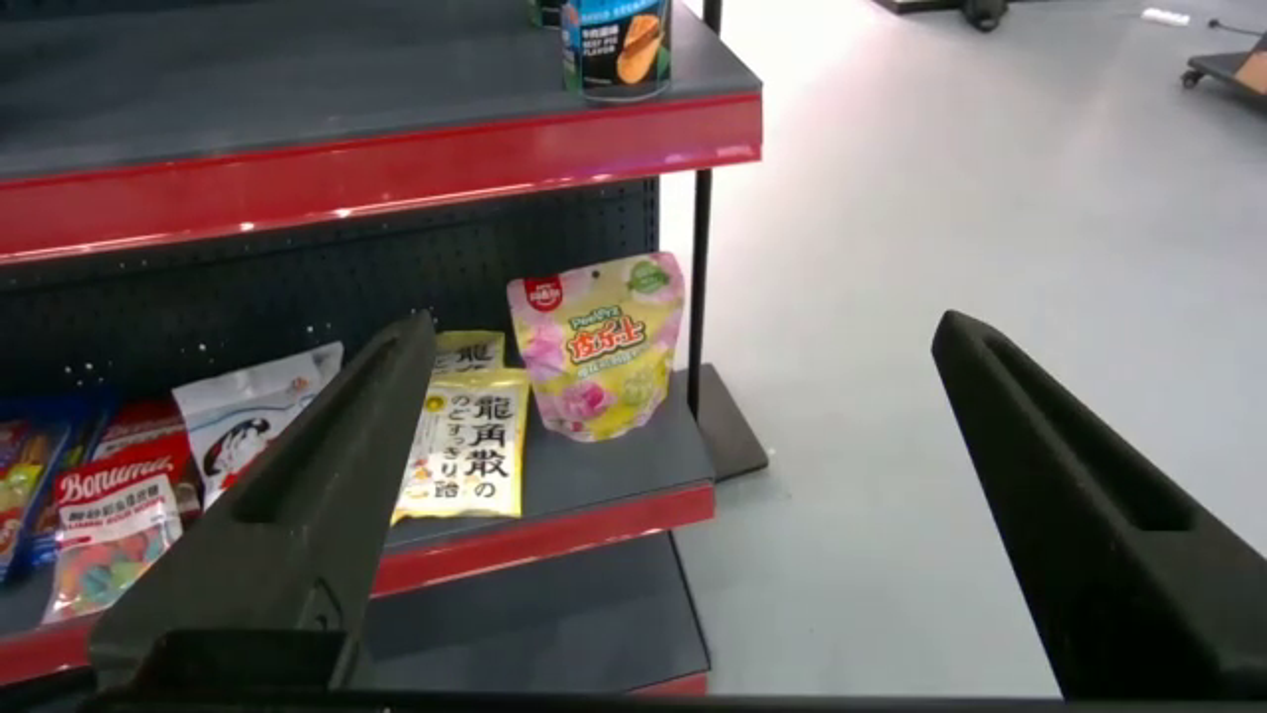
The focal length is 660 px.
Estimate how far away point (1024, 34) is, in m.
2.99
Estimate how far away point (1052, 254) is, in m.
1.94
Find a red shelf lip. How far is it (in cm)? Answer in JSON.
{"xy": [173, 201], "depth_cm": 33.7}
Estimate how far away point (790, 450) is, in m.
1.39
